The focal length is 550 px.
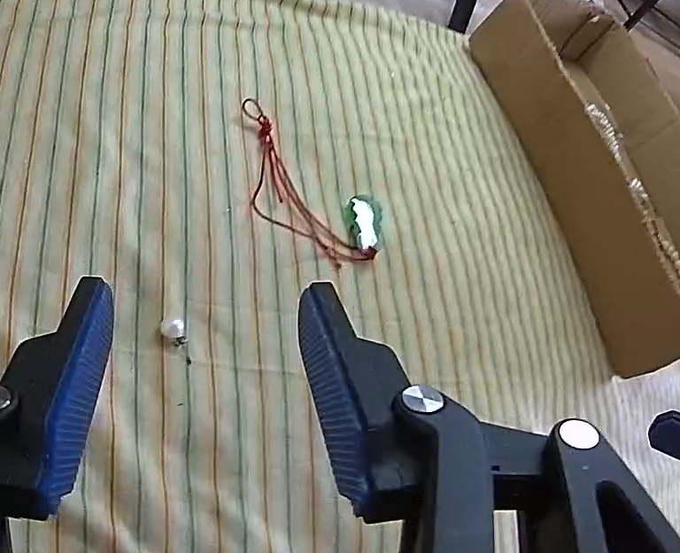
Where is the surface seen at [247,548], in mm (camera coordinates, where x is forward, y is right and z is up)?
(177, -26, -98)

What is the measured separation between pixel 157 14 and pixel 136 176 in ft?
0.308

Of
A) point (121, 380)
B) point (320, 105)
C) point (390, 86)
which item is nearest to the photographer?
point (121, 380)

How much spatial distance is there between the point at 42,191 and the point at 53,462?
0.472 ft

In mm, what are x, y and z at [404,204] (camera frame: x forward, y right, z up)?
(267, 32, 34)

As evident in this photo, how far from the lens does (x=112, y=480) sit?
0.160 meters

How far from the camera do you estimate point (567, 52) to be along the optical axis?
1.391 ft

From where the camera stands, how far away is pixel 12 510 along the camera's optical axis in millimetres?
62

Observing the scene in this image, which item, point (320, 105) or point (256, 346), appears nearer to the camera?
point (256, 346)

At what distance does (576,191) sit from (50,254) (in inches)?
11.23

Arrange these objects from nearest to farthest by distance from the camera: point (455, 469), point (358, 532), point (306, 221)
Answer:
point (455, 469), point (358, 532), point (306, 221)

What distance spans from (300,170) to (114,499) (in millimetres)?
159

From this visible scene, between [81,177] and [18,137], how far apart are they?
3.1 cm

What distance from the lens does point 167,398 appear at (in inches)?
7.10

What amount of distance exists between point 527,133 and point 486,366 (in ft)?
0.526

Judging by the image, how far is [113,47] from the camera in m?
0.215

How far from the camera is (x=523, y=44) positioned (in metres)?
0.313

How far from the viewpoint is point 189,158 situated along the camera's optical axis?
21.7cm

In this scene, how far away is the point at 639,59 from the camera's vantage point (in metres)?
0.398

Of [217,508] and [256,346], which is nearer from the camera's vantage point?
[217,508]

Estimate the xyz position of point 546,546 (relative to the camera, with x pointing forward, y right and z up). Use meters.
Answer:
(0.069, 0.032, -0.040)

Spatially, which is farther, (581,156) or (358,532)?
(581,156)

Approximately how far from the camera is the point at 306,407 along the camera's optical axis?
0.206m
